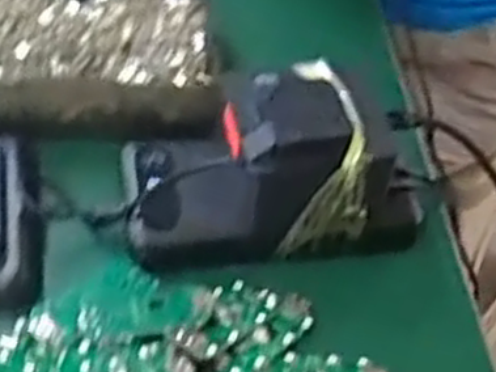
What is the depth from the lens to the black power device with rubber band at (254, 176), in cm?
47.8
